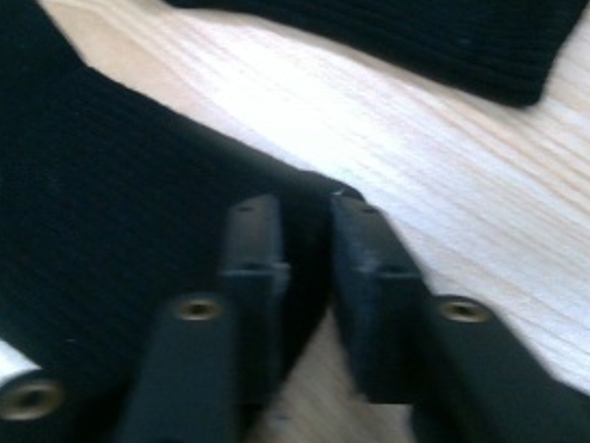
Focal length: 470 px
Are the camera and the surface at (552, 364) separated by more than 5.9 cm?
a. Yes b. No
a
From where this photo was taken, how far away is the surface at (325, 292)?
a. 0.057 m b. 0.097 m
b
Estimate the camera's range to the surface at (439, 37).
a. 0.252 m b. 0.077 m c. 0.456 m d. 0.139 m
d
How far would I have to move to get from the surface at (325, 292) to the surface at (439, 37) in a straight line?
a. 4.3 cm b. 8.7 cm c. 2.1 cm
b
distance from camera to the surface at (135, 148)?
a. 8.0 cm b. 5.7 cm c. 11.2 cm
c
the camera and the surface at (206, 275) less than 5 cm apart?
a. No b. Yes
a
